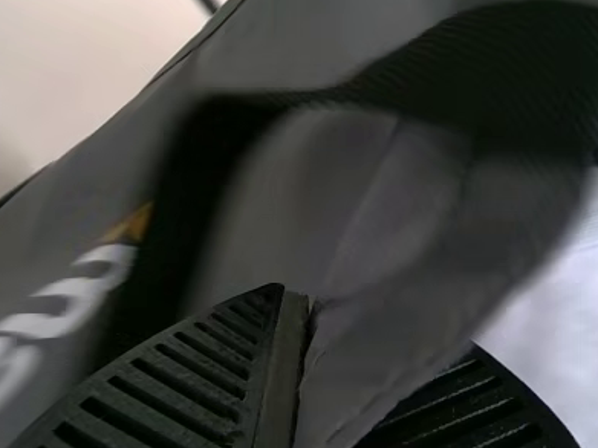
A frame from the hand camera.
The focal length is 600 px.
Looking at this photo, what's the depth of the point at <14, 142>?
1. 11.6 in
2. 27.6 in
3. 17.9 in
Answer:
3
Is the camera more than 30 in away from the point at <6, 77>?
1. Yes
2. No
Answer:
2
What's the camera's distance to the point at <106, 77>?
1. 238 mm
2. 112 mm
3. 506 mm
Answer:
3
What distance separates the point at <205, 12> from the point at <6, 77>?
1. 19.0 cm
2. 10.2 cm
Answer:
1
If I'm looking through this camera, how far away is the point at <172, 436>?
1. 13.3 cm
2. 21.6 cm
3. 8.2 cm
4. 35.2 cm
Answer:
3
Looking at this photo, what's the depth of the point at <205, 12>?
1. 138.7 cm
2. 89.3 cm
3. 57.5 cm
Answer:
3
